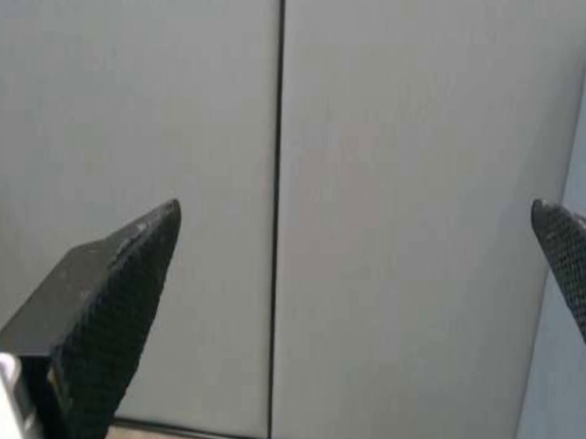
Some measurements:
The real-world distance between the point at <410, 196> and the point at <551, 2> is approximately 23.3cm.
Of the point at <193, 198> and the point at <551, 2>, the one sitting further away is the point at <193, 198>.
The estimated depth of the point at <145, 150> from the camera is 56.5cm.
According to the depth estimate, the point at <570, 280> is 9.9cm from the camera.
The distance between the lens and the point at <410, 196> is 52.0cm.
